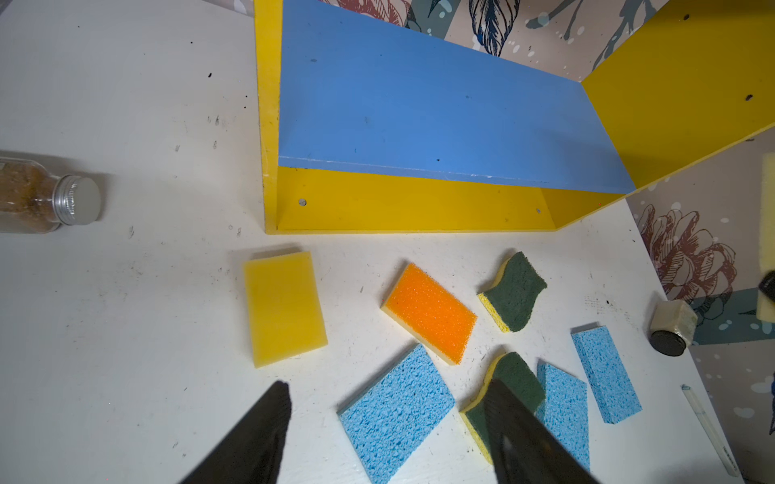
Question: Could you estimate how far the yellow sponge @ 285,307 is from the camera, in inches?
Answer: 11.0

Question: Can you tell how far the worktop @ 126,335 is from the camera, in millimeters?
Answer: 251

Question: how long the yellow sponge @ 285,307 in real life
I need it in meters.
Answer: 0.097

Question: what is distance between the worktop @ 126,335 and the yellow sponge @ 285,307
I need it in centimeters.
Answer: 14.1

